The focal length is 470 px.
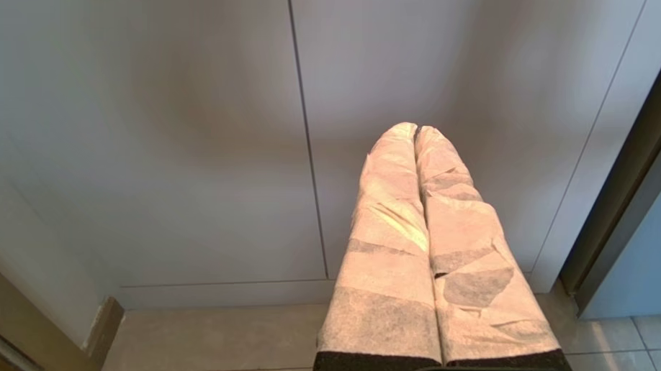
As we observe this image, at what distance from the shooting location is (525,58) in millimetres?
636

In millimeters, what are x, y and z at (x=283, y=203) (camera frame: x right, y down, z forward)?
(-86, 30, 869)

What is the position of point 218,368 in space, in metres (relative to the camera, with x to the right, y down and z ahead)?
(-0.240, 0.390, 1.056)

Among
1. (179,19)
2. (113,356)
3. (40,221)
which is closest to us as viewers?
(179,19)

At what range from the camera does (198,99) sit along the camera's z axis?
69.5 cm

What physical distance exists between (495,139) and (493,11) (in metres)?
0.229

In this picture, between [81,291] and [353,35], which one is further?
[81,291]

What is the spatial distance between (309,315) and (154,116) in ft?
1.986

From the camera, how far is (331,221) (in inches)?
35.68

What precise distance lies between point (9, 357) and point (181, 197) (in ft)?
1.175

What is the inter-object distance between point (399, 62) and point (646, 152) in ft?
1.494

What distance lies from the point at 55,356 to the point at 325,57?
29.25 inches

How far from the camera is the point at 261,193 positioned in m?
0.847

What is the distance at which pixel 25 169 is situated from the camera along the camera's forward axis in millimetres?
788

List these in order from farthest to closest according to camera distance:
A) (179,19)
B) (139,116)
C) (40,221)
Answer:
(40,221)
(139,116)
(179,19)

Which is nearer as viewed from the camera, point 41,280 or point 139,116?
point 139,116

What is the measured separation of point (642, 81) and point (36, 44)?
833 millimetres

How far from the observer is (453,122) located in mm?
723

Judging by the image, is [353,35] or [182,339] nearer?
[353,35]

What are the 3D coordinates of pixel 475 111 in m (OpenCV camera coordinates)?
(0.219, -0.115, 0.706)

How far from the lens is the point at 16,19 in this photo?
602 mm

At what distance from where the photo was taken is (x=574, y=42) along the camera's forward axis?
0.615 metres

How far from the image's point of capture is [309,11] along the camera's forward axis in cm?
59.2
